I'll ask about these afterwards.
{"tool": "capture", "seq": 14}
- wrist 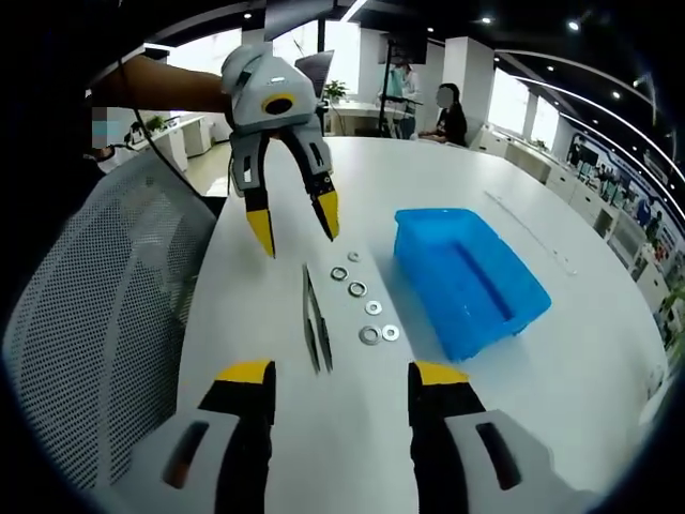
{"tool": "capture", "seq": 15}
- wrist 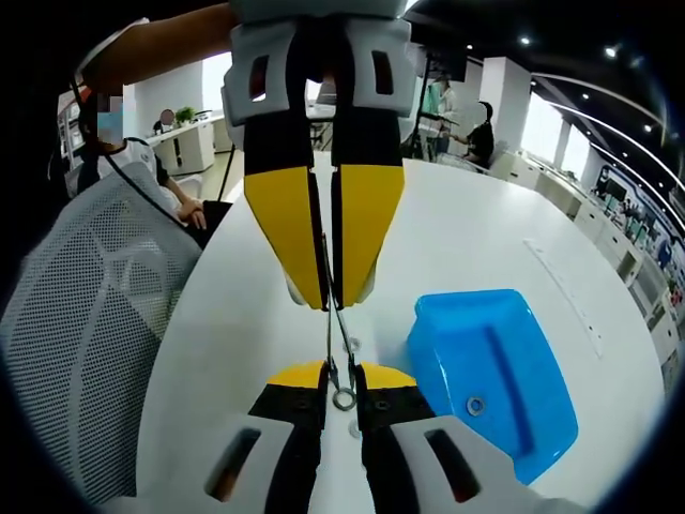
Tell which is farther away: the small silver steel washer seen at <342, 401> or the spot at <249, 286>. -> The spot at <249, 286>.
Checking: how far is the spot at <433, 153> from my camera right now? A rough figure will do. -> 2.04 m.
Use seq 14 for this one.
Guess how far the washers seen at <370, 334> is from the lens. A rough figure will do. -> 0.19 m.
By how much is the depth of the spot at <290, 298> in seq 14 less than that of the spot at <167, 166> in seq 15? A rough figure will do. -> 2.31 m.
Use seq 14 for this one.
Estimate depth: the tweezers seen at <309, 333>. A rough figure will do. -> 0.19 m.
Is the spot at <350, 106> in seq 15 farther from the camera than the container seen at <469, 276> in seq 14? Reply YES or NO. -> NO.
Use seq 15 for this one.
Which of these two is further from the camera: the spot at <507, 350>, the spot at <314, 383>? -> The spot at <507, 350>.
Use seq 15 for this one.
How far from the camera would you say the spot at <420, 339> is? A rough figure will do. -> 0.16 m.
